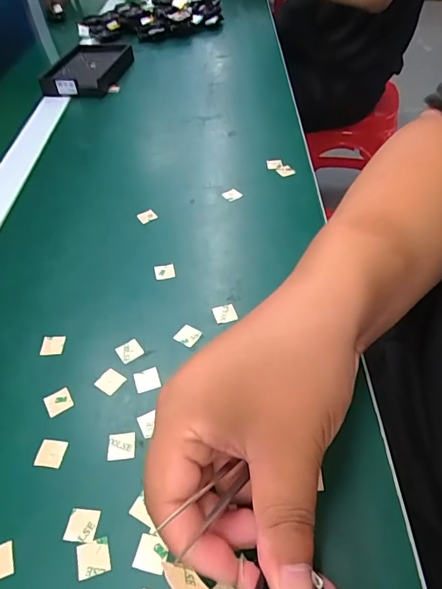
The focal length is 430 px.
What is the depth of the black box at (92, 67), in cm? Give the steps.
Edge pixels: (43, 95), (131, 46)
Real size ~ 14.7 cm
Apparent size = sqrt((131 - 43)**2 + (95 - 46)**2) = 101 px
Depth = focal length * real size / apparent size = 430 * 14.7 / 101 = 62.6 cm
